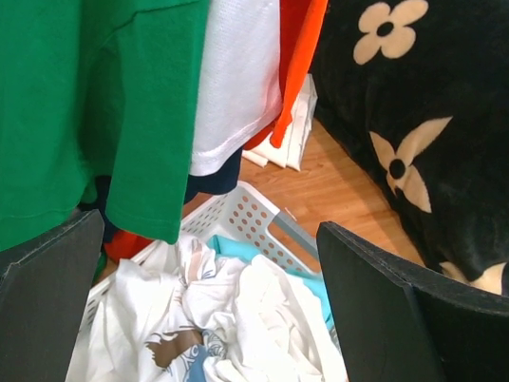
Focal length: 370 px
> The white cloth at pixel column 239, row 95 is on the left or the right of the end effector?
right
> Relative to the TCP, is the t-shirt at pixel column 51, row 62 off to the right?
No.
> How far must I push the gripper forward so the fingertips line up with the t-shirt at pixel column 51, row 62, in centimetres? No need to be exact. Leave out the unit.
10
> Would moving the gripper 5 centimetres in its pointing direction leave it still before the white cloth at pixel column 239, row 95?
Yes.
